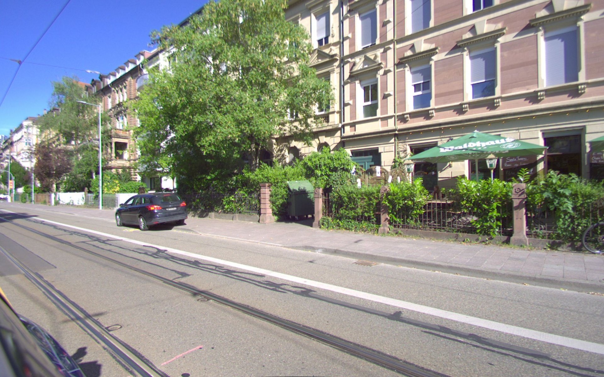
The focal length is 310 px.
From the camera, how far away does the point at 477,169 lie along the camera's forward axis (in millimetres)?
11263

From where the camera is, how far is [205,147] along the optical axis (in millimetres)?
13165

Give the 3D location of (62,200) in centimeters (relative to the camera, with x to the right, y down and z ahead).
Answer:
(-2646, 146, 3535)

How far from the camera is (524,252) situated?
6914 mm

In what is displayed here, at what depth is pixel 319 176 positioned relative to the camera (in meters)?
10.8

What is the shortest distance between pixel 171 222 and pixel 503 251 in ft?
35.8

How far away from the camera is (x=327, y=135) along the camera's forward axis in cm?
1851

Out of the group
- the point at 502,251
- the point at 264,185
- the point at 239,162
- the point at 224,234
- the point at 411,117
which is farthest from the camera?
the point at 239,162

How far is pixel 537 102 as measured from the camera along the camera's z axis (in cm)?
1201

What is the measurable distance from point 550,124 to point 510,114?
135 cm

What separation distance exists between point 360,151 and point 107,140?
30.8 meters

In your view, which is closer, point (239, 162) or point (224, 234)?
point (224, 234)

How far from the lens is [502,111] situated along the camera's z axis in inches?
502

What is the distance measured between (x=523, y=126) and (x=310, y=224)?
30.0 ft

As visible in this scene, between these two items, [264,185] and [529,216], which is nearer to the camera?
[529,216]

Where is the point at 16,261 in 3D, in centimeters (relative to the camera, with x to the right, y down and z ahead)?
(-656, 168, 733)

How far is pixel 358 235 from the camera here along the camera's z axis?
392 inches

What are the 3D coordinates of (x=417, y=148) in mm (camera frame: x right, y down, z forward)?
(5856, -1835, 15323)

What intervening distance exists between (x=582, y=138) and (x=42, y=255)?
57.5 feet

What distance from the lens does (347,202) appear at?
1062 cm

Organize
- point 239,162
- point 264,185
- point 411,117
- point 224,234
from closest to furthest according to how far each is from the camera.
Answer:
point 224,234
point 264,185
point 411,117
point 239,162

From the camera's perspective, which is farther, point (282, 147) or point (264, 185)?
point (282, 147)

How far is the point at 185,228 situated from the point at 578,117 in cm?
1548
